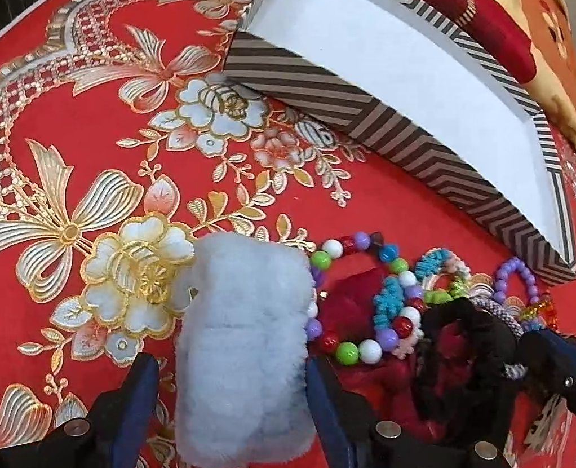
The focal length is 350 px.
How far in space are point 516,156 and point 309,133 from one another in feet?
0.858

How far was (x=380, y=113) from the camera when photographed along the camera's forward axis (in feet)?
0.584

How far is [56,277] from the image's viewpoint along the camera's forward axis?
11.9cm

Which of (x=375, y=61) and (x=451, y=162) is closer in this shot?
(x=451, y=162)

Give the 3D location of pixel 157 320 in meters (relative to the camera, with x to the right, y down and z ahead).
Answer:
(-0.052, 0.034, 0.130)

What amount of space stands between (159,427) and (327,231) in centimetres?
12.0

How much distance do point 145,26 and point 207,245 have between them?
6.67 inches

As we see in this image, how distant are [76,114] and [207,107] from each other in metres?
0.069

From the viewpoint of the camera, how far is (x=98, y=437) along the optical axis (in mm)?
63

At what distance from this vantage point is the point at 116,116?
0.154 m

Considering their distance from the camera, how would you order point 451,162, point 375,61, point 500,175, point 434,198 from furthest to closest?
point 500,175
point 375,61
point 434,198
point 451,162

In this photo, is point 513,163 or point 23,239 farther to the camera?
point 513,163

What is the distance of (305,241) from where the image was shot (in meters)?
0.168

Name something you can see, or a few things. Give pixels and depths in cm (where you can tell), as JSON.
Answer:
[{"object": "fluffy pale blue band", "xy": [243, 351]}, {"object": "multicolored bead bracelet", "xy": [352, 301]}, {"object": "black scrunchie", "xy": [460, 362], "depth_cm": 14.5}]

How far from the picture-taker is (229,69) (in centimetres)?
17.8

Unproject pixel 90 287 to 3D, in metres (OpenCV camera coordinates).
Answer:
(-0.080, 0.020, 0.124)

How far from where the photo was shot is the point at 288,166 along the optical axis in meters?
0.180

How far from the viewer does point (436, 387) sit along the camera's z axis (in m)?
0.138
